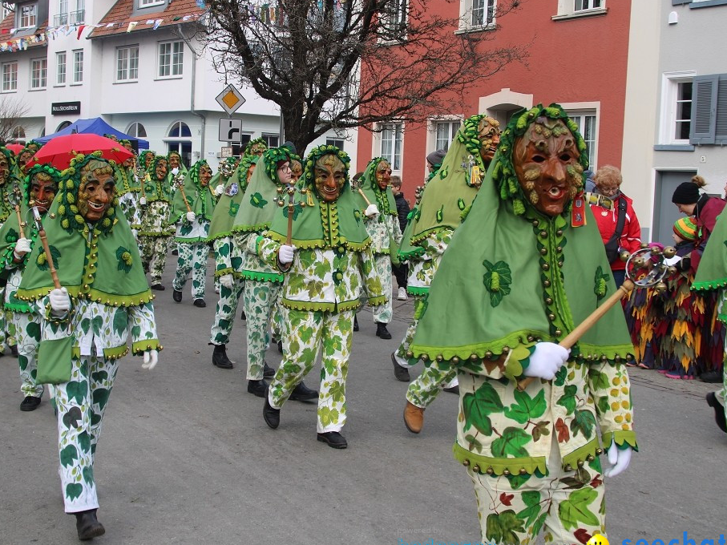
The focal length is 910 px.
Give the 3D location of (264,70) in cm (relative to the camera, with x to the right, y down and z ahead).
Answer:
(-168, -341, 1542)

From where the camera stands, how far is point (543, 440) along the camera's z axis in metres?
3.35

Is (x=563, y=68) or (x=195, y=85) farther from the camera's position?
(x=195, y=85)

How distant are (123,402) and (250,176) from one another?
2.85 metres

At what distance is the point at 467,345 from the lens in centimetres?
336

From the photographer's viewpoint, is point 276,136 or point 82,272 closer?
point 82,272

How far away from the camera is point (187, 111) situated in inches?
1372

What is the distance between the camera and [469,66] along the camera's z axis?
16.1 m

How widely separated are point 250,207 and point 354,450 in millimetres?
2673

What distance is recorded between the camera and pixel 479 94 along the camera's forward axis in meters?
21.1

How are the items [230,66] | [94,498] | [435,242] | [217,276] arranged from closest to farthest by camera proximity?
[94,498] < [435,242] < [217,276] < [230,66]

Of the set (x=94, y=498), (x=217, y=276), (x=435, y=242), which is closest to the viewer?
(x=94, y=498)

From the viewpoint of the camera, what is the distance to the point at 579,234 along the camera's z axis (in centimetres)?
353

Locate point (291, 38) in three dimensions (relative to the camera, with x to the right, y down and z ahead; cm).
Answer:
(-116, -376, 1465)

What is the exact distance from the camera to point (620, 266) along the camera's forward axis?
31.4ft

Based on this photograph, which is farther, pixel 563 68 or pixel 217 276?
pixel 563 68

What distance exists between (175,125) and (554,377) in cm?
3400

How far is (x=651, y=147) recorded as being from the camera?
17.6 m

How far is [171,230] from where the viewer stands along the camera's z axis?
14.9 meters

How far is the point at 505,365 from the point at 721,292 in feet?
13.2

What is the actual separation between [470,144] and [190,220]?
7217 mm

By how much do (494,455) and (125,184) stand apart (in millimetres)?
11327

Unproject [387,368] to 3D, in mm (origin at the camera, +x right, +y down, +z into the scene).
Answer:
(248, 988, 9425)
